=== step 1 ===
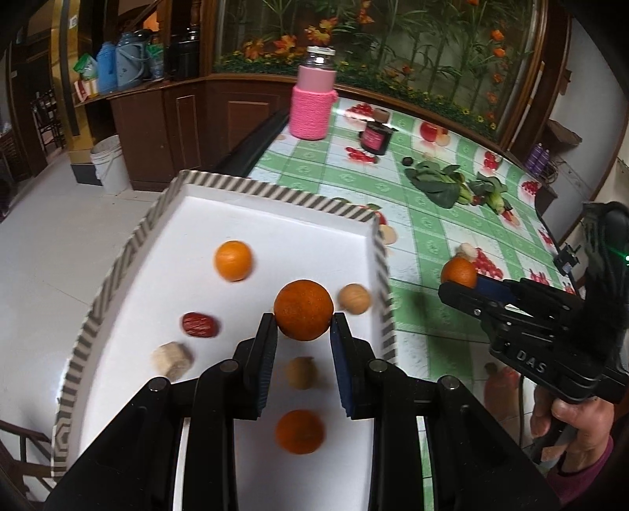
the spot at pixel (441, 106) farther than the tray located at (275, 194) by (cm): 75.1
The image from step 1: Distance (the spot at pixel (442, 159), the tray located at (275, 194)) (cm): 49.7
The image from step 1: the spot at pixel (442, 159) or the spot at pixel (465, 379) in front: spot at pixel (465, 379)
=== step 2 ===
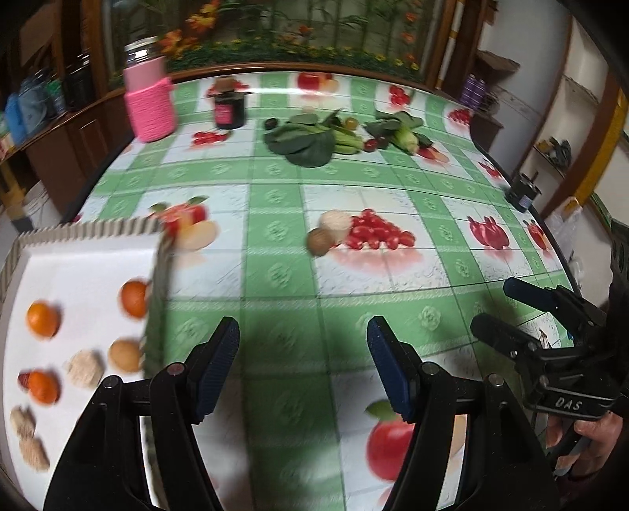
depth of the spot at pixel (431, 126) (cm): 46.7
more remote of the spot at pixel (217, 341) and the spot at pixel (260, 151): spot at pixel (260, 151)
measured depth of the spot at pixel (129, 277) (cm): 17.3
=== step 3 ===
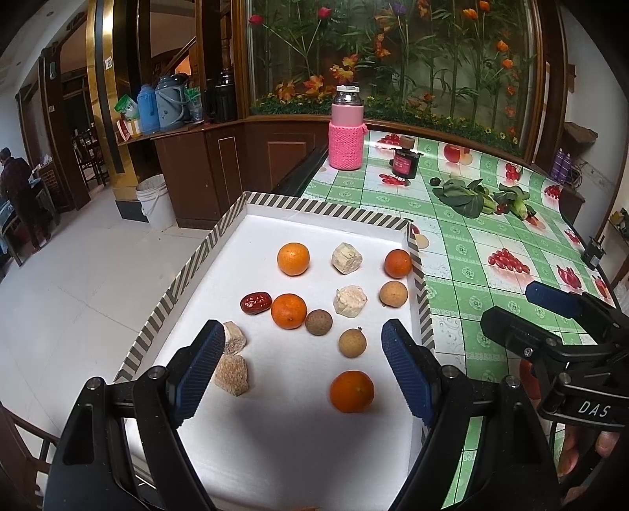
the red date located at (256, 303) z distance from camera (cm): 21.1
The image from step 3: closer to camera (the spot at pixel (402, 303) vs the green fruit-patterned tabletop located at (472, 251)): spot at pixel (402, 303)
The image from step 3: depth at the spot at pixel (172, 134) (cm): 117.5
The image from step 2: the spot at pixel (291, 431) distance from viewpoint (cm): 12.6
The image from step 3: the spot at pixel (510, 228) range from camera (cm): 34.9
